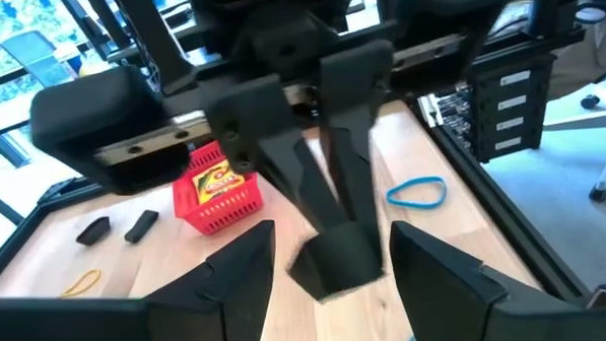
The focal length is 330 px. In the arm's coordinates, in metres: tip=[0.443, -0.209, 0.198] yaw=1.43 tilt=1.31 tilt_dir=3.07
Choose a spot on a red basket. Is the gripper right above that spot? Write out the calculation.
Red basket: at (213, 215)
Where the gripper would land: (331, 236)
Error right in the image ~ -0.179 m
Error up in the image ~ 0.242 m
Image right, in the arm's axes = (cos(yaw), sin(yaw)) = (cos(1.43), sin(1.43)) = (0.140, 0.990)
Image up, in the arm's axes = (-sin(yaw), cos(yaw)) = (-0.990, 0.140)
Move = error right * image right + error up * image up = -0.179 * (0.140, 0.990) + 0.242 * (-0.990, 0.140) = (-0.265, -0.143) m
New position = tip + move = (0.443, -0.209) + (-0.265, -0.143) = (0.178, -0.352) m
Length of the move = sqrt((-0.265)**2 + (-0.143)**2) = 0.301 m
Lined up (within 0.02 m)? 0.301 >= 0.02, so no
